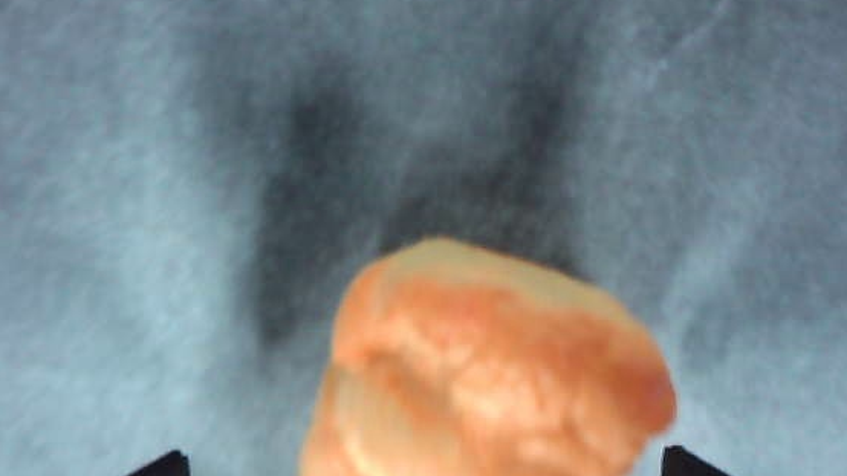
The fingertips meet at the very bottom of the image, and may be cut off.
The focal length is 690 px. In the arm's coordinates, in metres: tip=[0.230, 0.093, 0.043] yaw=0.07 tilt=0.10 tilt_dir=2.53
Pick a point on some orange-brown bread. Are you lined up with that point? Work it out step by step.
Orange-brown bread: pixel (474, 447)
Where the gripper would land: (430, 471)
Gap right in the image ≈ 0.007 m
Gap up in the image ≈ 0.014 m
Image right, in the arm's axes = (cos(yaw), sin(yaw)) = (cos(0.07), sin(0.07)) = (0.998, 0.070)
Image up, in the arm's axes = (-sin(yaw), cos(yaw)) = (-0.070, 0.998)
Move = gap right × image right + gap up × image up = 0.007 × (0.998, 0.070) + 0.014 × (-0.070, 0.998) = (0.006, 0.014) m
Goal = tip + move = (0.230, 0.093) + (0.006, 0.014) = (0.236, 0.107) m
Distance to move = √(0.006² + 0.014²) = 0.015 m
Lined up (within 0.02 m)? 0.015 < 0.02, so yes
